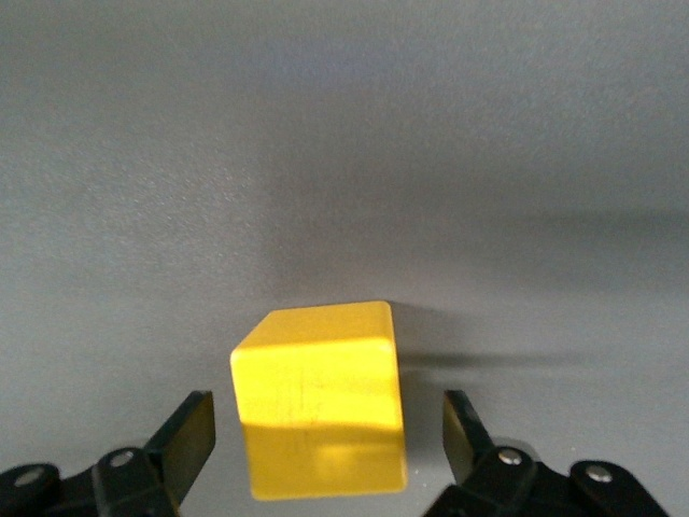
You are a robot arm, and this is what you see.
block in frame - Y
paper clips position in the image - paper clips not visible
